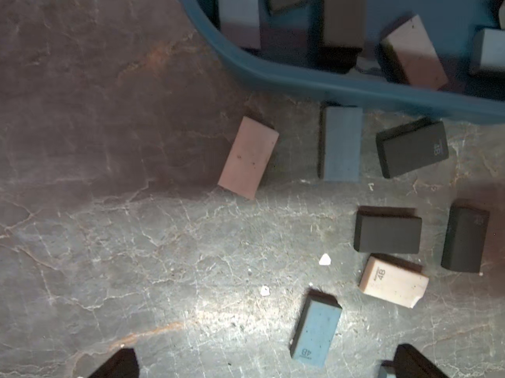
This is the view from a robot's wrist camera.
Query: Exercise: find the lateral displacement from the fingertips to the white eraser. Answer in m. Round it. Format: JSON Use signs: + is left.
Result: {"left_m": -0.09}
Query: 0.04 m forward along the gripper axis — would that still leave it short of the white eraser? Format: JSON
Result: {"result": true}
